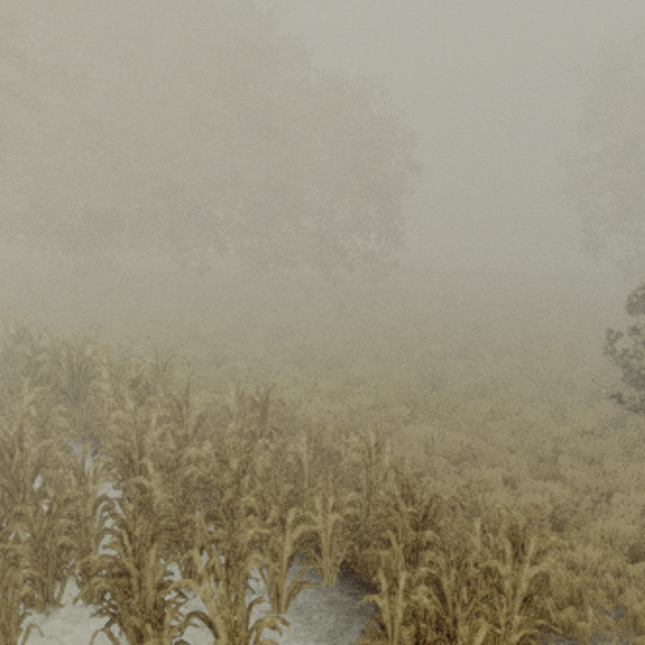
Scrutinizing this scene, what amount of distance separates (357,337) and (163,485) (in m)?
15.1

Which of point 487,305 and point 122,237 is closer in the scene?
point 122,237

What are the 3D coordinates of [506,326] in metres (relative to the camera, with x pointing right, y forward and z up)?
(8.83, 28.75, -0.22)

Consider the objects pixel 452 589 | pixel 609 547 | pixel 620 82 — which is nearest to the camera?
pixel 452 589

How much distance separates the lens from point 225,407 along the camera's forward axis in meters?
12.4

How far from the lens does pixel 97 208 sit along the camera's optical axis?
3179 cm

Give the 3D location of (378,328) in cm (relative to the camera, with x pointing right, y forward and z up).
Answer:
(241, 2540, -28)

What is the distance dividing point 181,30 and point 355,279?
1771 cm

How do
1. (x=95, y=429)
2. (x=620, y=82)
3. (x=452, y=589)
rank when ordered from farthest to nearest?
1. (x=620, y=82)
2. (x=95, y=429)
3. (x=452, y=589)

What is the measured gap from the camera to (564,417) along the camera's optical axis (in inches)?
640

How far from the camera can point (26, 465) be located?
9.15 metres

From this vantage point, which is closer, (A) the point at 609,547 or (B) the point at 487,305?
(A) the point at 609,547

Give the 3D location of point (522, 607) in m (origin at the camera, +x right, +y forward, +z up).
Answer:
(2.09, 6.16, -2.97)

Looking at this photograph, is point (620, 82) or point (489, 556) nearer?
point (489, 556)

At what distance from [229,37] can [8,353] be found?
889 inches

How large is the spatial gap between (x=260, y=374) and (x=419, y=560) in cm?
972

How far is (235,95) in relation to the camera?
30063 millimetres

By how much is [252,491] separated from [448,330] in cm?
1839

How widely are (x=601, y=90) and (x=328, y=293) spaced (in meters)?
22.8
